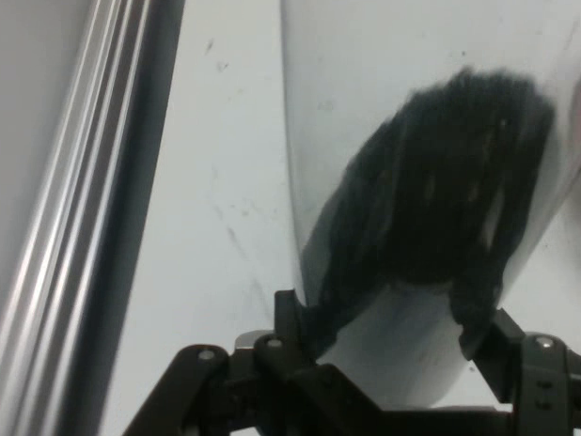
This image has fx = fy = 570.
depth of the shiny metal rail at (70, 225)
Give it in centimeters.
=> 58.1 cm or so.
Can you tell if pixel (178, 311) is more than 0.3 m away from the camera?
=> yes
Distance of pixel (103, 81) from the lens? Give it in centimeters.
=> Close to 67.7 cm.
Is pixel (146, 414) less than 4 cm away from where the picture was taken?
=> no
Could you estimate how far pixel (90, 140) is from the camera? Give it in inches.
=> 25.3 in.
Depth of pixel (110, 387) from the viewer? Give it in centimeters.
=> Roughly 43.2 cm.
